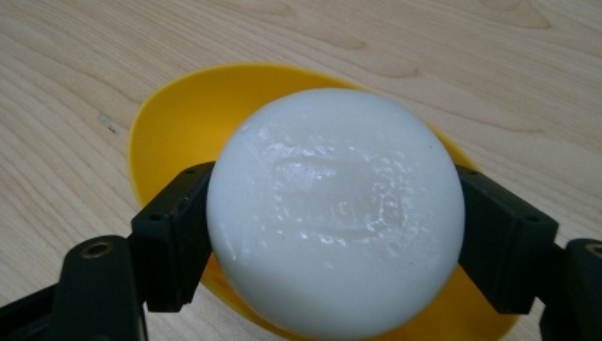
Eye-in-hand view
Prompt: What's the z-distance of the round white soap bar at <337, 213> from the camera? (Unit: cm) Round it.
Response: I'd say 7 centimetres.

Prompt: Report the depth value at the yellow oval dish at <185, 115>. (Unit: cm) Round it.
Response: Maybe 11 centimetres.

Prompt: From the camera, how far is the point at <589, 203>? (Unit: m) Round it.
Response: I'd say 0.14 metres.

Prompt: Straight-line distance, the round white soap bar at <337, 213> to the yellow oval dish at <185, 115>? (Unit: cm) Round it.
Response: Looks like 7 centimetres.

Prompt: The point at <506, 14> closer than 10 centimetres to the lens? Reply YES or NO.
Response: NO

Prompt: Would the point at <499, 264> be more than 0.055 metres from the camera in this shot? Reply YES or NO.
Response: YES

